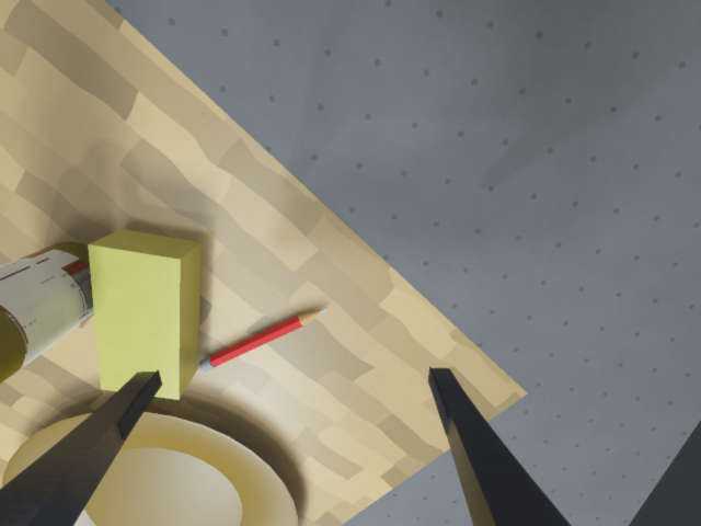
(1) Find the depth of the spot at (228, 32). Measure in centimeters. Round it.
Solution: 18 centimeters
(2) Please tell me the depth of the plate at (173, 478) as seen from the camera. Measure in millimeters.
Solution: 290 millimeters
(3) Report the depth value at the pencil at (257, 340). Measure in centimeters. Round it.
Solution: 24 centimeters
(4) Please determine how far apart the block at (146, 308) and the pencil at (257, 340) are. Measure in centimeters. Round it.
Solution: 7 centimeters
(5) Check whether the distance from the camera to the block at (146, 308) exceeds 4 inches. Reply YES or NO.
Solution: YES
